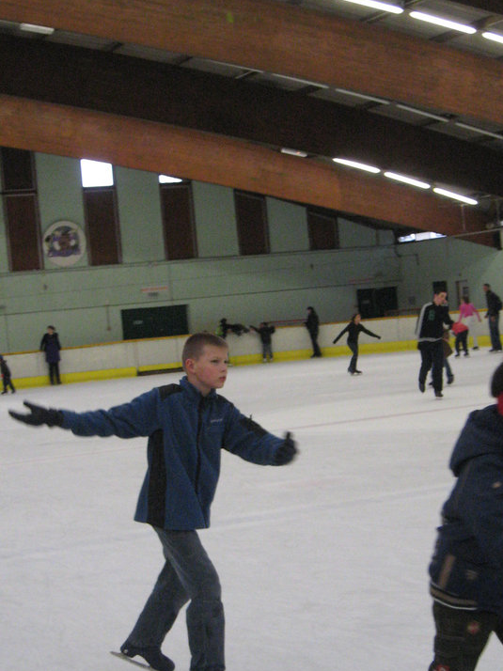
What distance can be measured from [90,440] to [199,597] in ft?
29.7

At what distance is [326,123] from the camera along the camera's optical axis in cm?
2468

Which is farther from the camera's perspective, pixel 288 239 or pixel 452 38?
pixel 288 239

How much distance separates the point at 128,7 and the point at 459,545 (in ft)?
51.4

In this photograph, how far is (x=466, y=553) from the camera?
92.2 inches

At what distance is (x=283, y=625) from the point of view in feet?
13.4

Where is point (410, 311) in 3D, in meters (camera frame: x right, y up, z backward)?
(5.89, 0.89, -36.76)

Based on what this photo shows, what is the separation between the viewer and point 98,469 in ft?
30.6

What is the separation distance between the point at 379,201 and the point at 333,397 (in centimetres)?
1674

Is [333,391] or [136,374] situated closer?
[333,391]

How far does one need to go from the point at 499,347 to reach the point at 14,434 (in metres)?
15.2

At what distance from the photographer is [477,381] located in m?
16.2

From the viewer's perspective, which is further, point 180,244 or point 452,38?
point 180,244

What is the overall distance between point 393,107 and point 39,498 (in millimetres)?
19448

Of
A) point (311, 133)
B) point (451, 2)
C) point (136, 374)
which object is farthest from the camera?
point (136, 374)

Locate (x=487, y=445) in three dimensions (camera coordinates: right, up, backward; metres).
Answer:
(0.54, -0.25, -2.28)

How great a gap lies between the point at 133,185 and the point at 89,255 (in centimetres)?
285

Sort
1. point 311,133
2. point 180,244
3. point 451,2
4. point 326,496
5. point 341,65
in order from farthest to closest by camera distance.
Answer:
point 180,244, point 311,133, point 341,65, point 451,2, point 326,496

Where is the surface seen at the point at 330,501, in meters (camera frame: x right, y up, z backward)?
(0.54, -1.13, -6.73)

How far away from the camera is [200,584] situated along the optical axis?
3.29m

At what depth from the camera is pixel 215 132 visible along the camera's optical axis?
2276cm

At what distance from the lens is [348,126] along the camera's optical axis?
25014 mm

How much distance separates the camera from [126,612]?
444 cm
